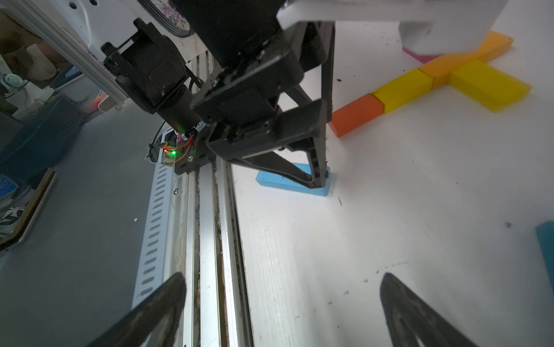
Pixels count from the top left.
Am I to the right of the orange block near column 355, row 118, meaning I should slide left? no
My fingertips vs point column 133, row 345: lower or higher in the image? higher
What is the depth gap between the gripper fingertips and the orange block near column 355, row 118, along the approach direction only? approx. 17.9cm
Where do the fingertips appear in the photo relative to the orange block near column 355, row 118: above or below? below
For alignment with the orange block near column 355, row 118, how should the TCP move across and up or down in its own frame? right by 9.3cm and up by 3.6cm
